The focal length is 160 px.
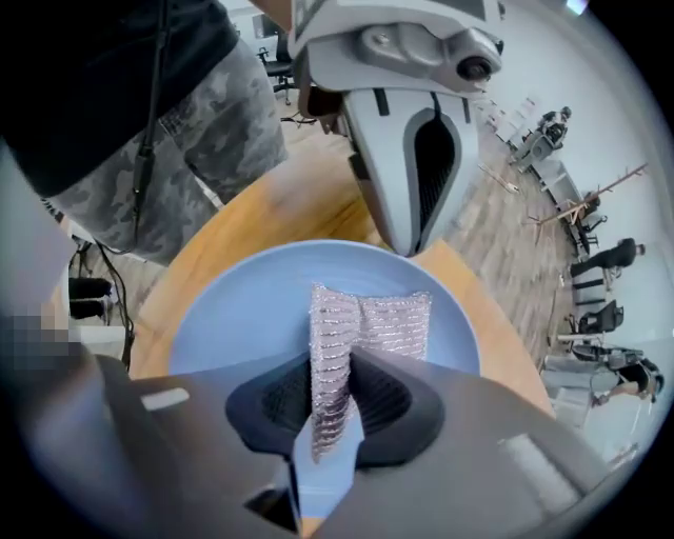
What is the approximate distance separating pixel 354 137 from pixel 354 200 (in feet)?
0.27

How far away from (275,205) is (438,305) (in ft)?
0.63

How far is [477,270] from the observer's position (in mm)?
1020

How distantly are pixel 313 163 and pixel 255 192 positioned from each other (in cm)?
7.5

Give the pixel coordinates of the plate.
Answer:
[243, 306]

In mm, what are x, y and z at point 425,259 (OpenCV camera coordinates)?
(90, -11, 149)

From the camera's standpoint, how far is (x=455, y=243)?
3.476ft

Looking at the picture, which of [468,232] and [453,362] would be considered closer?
[453,362]

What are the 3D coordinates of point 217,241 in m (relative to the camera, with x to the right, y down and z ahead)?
(-0.123, -0.029, 0.140)

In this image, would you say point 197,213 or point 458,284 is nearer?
point 458,284

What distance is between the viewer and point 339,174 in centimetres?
16.7

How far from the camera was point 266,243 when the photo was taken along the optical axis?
14.4 centimetres

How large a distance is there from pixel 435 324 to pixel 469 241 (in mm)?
1390

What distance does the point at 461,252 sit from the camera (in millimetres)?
1047

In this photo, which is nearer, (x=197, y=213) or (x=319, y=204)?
(x=319, y=204)

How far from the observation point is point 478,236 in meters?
1.10

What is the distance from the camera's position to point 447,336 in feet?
0.45

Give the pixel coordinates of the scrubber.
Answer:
(396, 322)

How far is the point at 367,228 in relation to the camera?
0.16m
